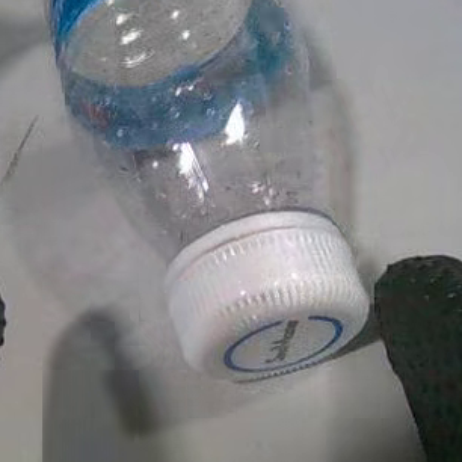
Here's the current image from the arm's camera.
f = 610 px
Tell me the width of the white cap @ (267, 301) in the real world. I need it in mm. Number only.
28
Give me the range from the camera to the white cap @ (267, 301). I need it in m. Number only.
0.086
